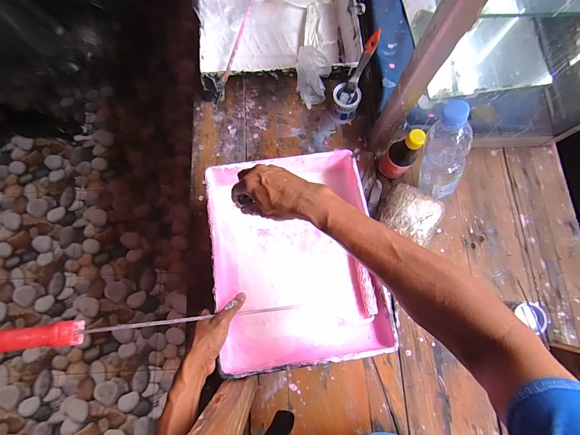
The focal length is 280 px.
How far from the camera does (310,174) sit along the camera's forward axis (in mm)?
566

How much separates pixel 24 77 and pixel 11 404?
1.35 metres

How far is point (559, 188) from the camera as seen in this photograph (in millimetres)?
582

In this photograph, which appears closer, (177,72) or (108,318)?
(108,318)

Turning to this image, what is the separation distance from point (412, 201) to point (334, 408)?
396 millimetres

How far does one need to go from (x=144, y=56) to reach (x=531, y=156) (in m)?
1.52

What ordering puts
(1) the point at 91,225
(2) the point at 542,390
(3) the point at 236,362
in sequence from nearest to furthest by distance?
(2) the point at 542,390 < (3) the point at 236,362 < (1) the point at 91,225

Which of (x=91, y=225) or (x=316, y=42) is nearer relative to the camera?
(x=316, y=42)

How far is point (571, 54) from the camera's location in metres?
0.53

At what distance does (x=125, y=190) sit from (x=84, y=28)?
664 millimetres

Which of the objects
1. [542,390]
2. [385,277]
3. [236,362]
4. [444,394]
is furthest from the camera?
[444,394]

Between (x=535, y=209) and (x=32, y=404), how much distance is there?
183.7cm

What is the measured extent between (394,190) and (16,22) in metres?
1.40

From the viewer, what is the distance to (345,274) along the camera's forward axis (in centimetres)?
49.9

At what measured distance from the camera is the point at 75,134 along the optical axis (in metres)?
1.39

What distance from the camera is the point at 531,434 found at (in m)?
0.19

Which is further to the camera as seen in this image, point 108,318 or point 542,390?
point 108,318

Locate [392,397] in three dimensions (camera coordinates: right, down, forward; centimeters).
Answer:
(18.5, 32.6, 50.9)

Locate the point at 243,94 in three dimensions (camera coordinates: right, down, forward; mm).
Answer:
(-105, -280, 642)

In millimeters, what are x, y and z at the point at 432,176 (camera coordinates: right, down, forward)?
(248, -72, 488)

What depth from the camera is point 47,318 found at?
1234mm

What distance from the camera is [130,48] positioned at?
50.21 inches

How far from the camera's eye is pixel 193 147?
61.6 cm
